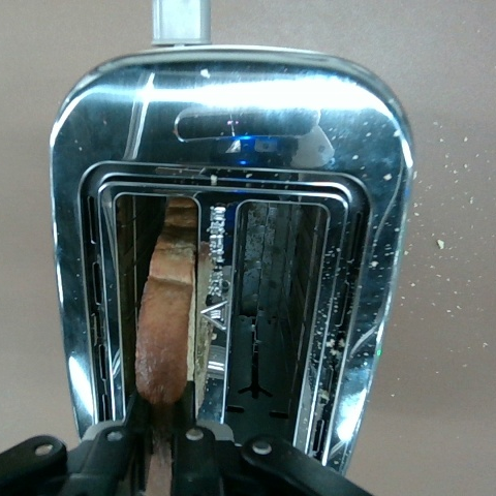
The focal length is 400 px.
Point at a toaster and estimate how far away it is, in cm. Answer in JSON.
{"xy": [285, 144], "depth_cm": 14.9}
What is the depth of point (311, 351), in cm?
18.2
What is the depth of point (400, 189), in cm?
15.0
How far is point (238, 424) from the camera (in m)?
0.225
